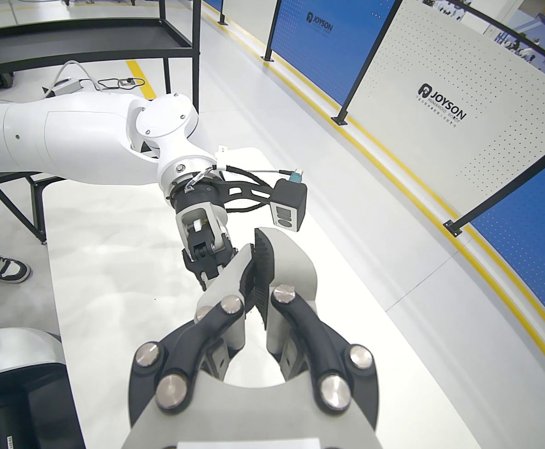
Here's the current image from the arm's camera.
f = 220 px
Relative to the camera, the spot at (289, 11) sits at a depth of 193.9 cm.
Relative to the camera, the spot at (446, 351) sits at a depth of 111.3 cm.
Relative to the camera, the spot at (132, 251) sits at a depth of 43.3 cm.
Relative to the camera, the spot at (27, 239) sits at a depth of 91.3 cm.
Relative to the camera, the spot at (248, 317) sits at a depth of 42.4 cm.
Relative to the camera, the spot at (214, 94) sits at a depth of 180.9 cm.
